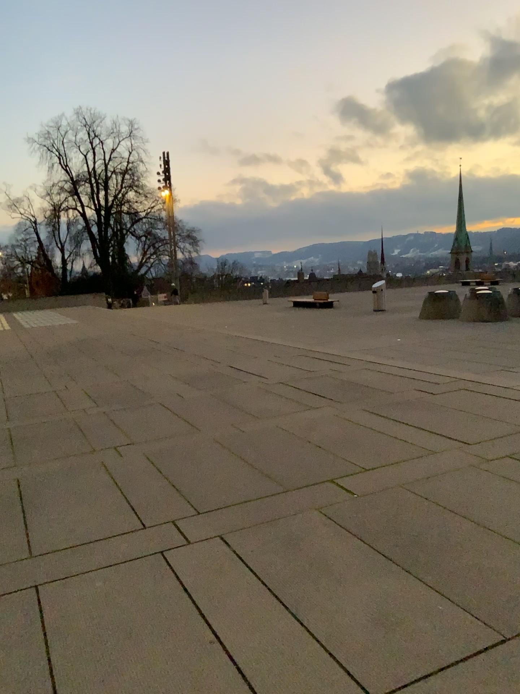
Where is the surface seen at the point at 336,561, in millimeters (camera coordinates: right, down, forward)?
(449, 1292, 3361)

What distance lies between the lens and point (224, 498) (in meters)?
4.37

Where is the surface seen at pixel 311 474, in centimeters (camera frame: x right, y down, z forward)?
(43, 111, 475)

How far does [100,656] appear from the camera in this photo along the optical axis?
2.66 metres

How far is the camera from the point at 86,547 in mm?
3721

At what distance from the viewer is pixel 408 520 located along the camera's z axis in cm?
380

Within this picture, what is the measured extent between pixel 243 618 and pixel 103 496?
6.65 feet

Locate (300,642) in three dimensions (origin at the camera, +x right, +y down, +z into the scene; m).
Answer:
(0.19, 1.40, 2.67)

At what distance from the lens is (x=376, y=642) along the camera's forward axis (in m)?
2.63

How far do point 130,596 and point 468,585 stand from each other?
1.81 metres

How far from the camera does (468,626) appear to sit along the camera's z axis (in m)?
2.71

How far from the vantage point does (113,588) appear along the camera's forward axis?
127 inches

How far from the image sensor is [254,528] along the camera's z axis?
3850 mm

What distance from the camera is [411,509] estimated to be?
3.96 meters
